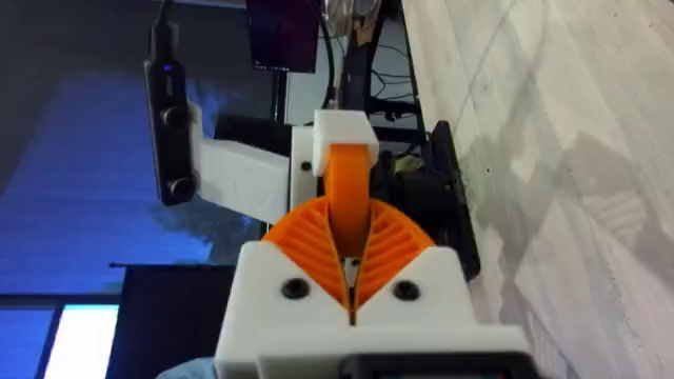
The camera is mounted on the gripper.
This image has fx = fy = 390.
(1) Which is farther away in this picture, pixel (x=648, y=33) or pixel (x=162, y=290)?
A: pixel (x=162, y=290)
B: pixel (x=648, y=33)
Solution: A
(2) Which is farther away in this picture, pixel (x=129, y=186) or pixel (x=30, y=297)?
A: pixel (x=129, y=186)
B: pixel (x=30, y=297)
Solution: A
(3) Which is farther away in this picture, pixel (x=347, y=167) or pixel (x=14, y=192)?
A: pixel (x=14, y=192)
B: pixel (x=347, y=167)
Solution: A
(4) depth of pixel (x=401, y=64)
A: 1.4 metres
B: 2.7 metres
C: 0.7 metres
Solution: B
(5) How far are pixel (x=14, y=192) and pixel (x=347, y=167) from each other?
A: 1.9 metres
B: 6.1 metres
C: 4.1 metres
D: 2.8 metres
Solution: D
(6) Based on this photo, what's the distance between pixel (x=129, y=186) and pixel (x=401, y=64)?
A: 1.1 metres
B: 2.0 metres
C: 3.6 metres
Solution: B
(7) So how far is pixel (x=30, y=297) from pixel (x=648, y=33)?
A: 2.7 metres
B: 8.3 metres
C: 3.9 metres
D: 5.7 metres
Solution: A
